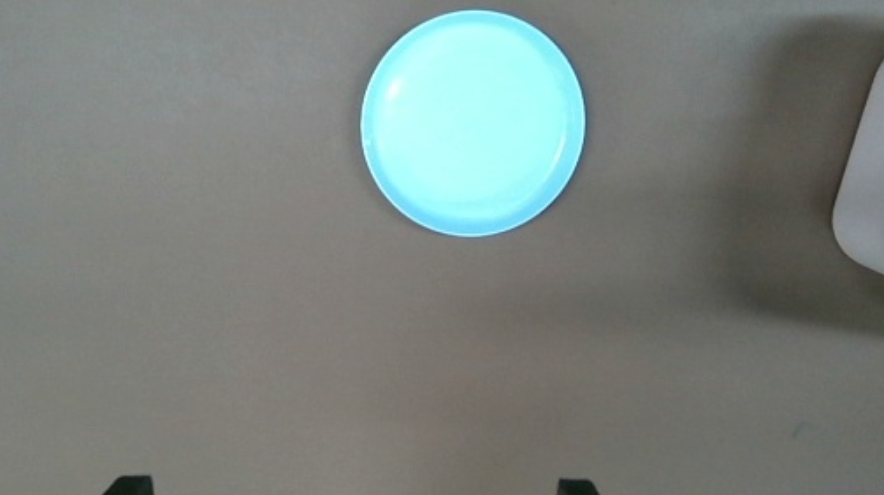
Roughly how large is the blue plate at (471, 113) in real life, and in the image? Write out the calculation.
True size ≈ 18.6 cm
Edge pixels: (472, 11), (472, 236)
Apparent size = 236 - 11 = 225 px
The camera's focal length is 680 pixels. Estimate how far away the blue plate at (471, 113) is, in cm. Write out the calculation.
Depth = focal length * true size / apparent size = 680 * 18.6 / 225 = 56.2 cm
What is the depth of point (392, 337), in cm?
63.0
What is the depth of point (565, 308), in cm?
61.4
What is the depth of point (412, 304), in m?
0.62
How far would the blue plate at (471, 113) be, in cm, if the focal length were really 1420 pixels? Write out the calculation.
Depth = focal length * true size / apparent size = 1420 * 18.6 / 225 = 117.4 cm
